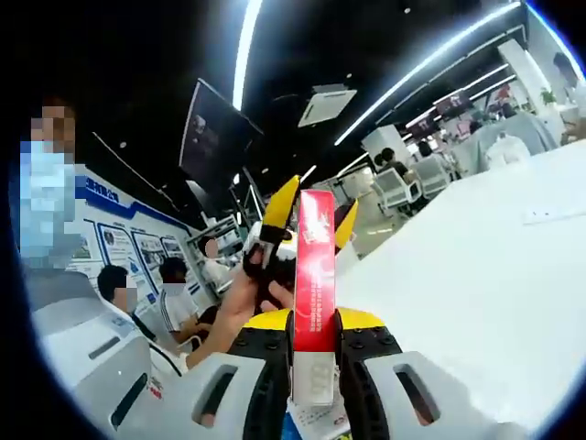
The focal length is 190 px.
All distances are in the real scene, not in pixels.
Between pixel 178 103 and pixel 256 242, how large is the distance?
242.9cm

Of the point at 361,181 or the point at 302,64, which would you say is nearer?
the point at 302,64

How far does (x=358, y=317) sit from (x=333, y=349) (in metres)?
0.024

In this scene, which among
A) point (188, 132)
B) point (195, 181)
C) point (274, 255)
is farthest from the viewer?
point (195, 181)

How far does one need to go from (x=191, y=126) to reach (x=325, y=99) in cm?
269.4

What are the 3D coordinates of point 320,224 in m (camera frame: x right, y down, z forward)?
(0.005, 0.001, 0.127)

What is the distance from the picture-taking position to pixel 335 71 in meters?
2.244

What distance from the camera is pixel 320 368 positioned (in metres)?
0.088

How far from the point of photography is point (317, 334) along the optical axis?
9.8 cm

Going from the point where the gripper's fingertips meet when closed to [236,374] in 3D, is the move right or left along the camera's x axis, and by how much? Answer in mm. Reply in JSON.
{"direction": "left", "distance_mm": 37}

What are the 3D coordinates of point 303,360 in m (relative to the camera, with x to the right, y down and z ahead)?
(-0.005, 0.078, 0.091)

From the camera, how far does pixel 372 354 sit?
61 mm

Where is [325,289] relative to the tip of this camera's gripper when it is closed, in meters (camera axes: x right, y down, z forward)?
(-0.003, -0.017, -0.018)

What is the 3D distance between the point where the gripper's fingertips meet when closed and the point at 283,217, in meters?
0.085

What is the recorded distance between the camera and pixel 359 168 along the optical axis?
4.917m

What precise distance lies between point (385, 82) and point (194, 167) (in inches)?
148.33

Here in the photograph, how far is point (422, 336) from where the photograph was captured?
0.629ft

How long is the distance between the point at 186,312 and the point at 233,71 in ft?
8.106

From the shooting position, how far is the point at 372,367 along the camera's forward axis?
52 mm

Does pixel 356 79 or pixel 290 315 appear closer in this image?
pixel 290 315

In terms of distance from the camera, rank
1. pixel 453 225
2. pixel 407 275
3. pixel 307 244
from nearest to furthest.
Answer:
pixel 307 244 → pixel 407 275 → pixel 453 225

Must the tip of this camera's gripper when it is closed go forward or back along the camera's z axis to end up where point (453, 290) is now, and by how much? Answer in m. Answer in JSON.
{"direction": "forward", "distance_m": 0.105}

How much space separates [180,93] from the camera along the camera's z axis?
1401 millimetres

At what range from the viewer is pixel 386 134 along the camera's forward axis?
4585 millimetres

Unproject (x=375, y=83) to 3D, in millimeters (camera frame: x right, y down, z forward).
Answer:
(1200, -2626, 2837)

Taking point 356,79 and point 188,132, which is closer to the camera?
point 188,132

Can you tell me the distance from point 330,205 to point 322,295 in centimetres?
5.9
